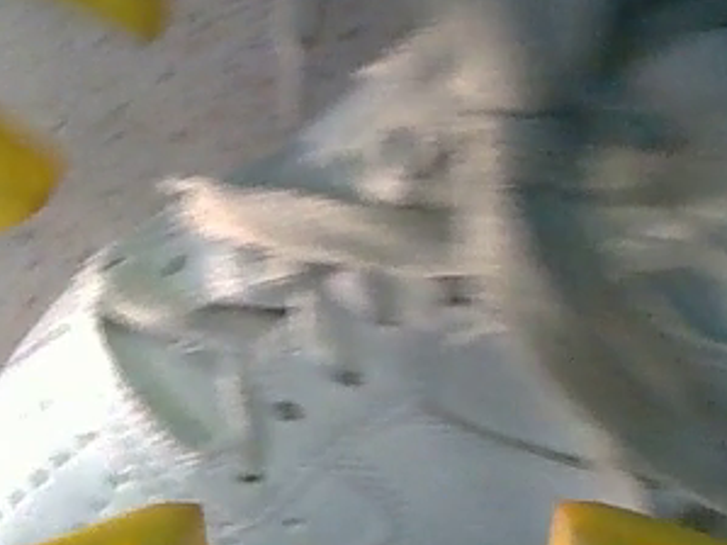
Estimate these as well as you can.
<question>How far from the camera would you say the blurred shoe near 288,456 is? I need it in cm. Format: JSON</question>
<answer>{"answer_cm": 15.3}</answer>
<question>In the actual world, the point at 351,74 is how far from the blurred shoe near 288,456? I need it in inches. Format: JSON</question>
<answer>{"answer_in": 4.1}</answer>
